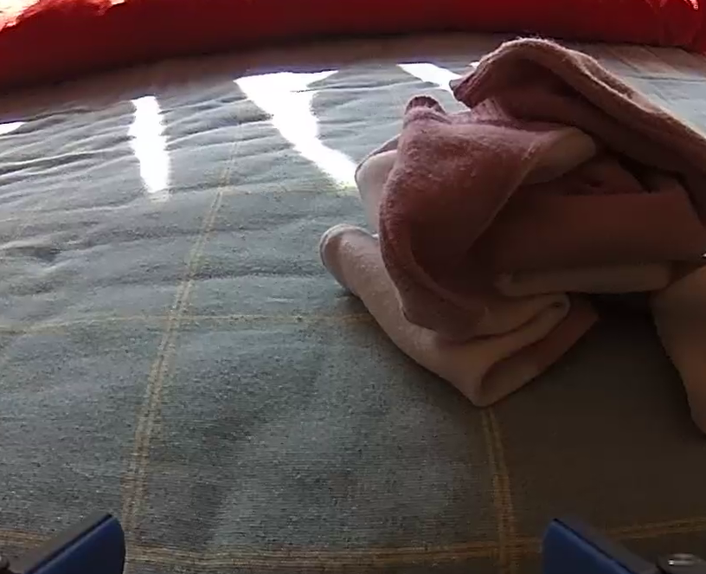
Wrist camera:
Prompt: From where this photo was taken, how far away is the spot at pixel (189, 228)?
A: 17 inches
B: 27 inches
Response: A

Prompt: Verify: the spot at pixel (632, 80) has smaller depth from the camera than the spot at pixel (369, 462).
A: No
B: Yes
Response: A

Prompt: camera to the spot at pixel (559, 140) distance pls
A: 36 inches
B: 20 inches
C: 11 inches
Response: C

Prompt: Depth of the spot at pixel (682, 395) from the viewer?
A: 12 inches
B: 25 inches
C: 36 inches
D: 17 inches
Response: A

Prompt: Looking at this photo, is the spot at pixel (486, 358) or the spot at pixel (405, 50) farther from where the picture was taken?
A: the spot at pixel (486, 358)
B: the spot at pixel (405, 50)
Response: B

